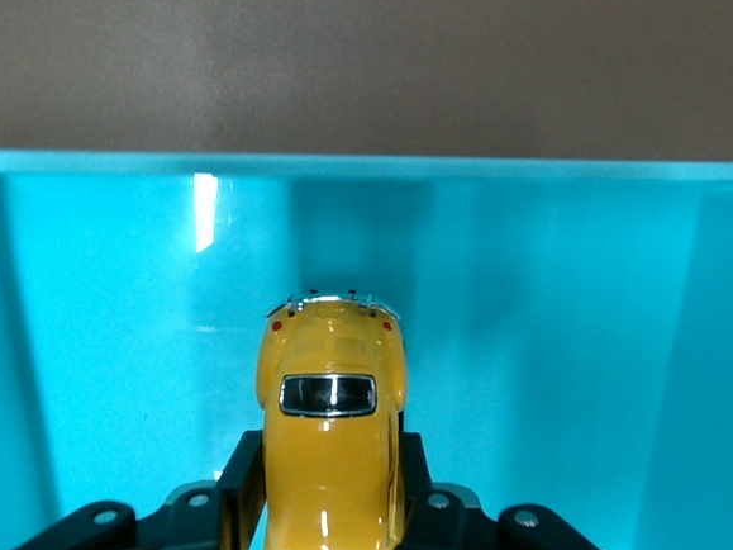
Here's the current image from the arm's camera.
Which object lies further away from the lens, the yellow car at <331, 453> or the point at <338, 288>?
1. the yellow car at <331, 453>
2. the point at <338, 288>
2
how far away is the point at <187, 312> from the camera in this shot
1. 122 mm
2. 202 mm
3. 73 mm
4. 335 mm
2
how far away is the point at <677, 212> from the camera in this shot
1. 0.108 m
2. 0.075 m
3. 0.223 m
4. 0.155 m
3
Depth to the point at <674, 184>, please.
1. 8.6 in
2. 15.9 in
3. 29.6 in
1
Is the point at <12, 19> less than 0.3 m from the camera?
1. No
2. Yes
2
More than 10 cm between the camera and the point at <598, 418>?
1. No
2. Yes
2
